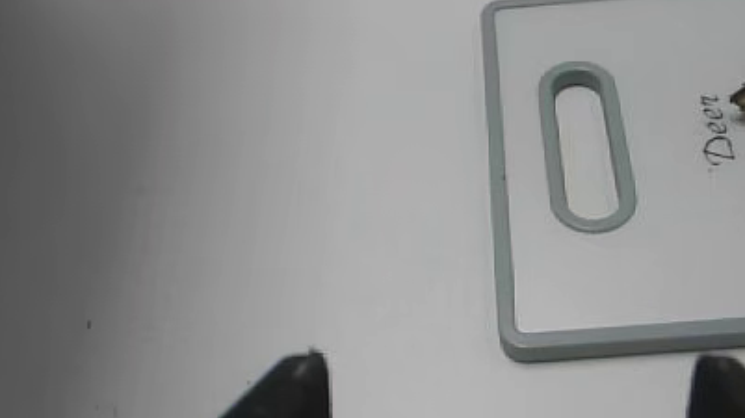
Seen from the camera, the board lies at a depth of 40 cm.
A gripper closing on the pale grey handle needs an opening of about 4 cm.
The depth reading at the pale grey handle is 48 cm.
